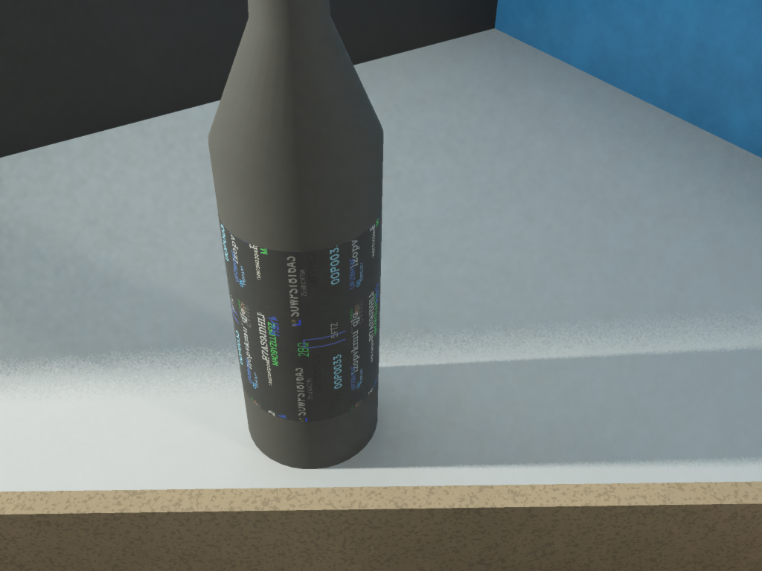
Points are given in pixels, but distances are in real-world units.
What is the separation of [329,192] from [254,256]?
0.048 metres

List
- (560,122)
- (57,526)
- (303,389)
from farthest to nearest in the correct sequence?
(560,122), (303,389), (57,526)

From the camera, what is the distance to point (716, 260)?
57.7 centimetres

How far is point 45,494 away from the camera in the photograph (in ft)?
0.685

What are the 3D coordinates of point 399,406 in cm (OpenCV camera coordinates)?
(1.1, 7.2, 46.0)

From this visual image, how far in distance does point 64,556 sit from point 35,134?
55.5cm

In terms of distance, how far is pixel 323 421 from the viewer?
40.0 cm

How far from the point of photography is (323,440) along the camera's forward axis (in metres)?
0.409

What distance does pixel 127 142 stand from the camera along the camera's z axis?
701mm

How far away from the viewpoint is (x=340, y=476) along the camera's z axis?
42.0 cm

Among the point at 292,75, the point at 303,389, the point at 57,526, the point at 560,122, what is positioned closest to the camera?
the point at 57,526

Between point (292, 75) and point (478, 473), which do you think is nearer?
point (292, 75)

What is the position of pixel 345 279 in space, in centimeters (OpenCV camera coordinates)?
(-1.6, -0.3, 34.6)

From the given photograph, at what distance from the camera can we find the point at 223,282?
0.548m

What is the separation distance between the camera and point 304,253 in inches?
12.95

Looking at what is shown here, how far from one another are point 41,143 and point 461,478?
1.637 feet

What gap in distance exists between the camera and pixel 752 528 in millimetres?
218

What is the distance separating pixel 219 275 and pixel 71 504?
0.355 m

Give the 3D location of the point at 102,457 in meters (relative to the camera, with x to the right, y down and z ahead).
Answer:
(-0.155, 0.096, 0.427)

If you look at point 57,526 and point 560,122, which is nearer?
point 57,526

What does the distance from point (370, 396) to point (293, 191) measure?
0.148 metres

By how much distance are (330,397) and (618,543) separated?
0.637ft

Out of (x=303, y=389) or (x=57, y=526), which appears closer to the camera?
(x=57, y=526)
